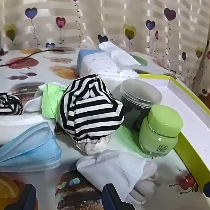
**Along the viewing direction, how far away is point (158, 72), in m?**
Somewhere near 0.543 metres.

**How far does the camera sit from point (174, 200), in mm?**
That's 190 millimetres.

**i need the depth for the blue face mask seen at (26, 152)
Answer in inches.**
It's roughly 6.6 inches from the lens.

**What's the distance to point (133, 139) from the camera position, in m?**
Roughly 0.265 metres from the viewpoint.

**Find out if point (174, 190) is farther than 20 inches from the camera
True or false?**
false

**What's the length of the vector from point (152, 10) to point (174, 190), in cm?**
Around 73.4 centimetres, point to point.

